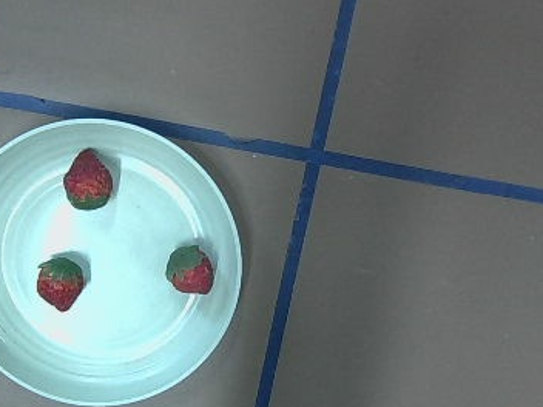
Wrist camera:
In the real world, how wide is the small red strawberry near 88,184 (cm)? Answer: 3.0cm or so.
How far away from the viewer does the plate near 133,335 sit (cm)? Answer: The plate near 133,335 sits about 51.2cm away.
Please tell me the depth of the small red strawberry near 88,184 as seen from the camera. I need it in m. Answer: 0.461m, roughly.
